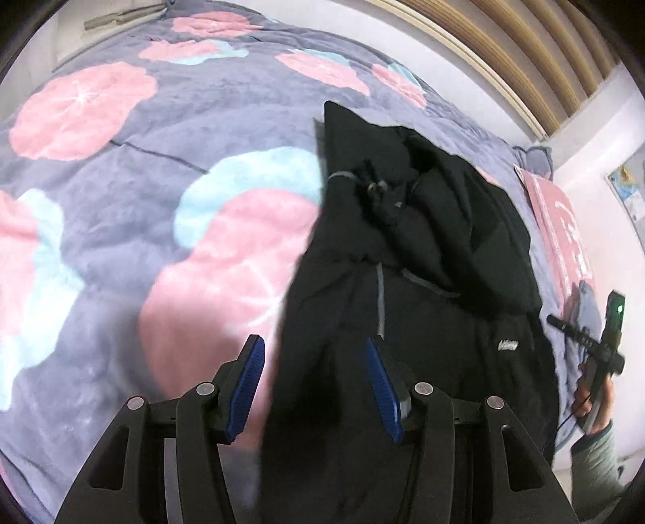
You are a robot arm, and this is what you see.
Question: How far is pixel x=439, y=133 from where the picture was taken? Give it in centimetres.
Answer: 53.5 centimeters

Question: what is distance of pixel x=462, y=239 to the camera
Give it in centimetres.
Answer: 20.7 centimeters

Question: Q: distance between pixel x=267, y=285 and pixel x=472, y=407? Give it in centimetres.
Answer: 15.7 centimeters

